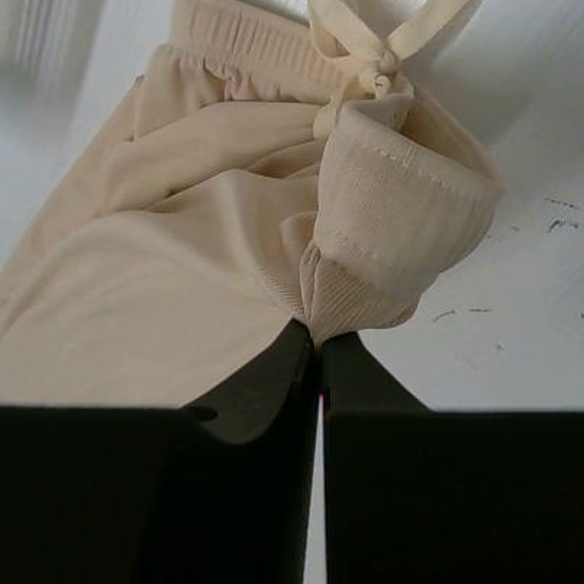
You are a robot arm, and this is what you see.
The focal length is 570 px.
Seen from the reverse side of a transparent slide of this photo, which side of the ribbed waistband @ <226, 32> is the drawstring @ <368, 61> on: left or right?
Left
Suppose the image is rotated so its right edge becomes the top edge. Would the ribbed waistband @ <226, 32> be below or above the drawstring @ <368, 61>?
Below
